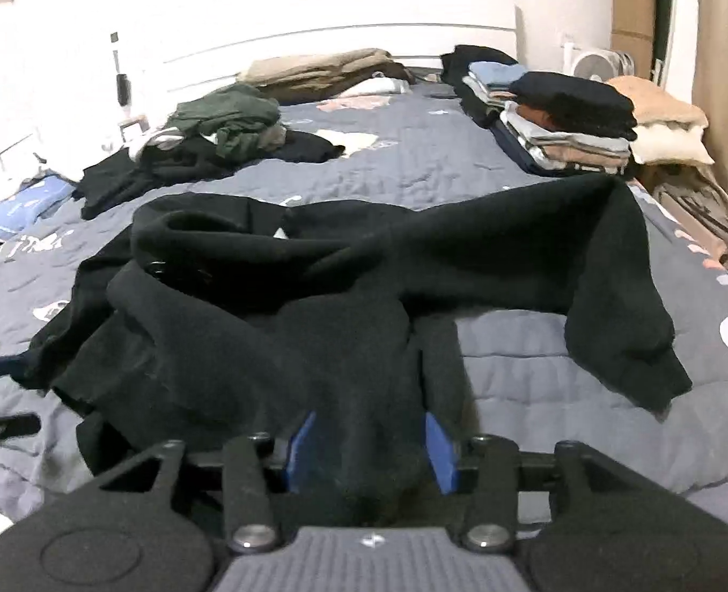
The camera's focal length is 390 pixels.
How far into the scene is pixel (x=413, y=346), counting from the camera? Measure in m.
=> About 0.327 m.
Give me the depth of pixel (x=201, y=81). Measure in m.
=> About 1.632 m.
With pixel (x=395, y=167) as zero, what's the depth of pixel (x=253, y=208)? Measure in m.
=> About -0.172 m.
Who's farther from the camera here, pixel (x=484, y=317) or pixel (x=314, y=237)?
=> Pixel (x=314, y=237).
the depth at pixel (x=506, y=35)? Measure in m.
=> About 1.447 m.
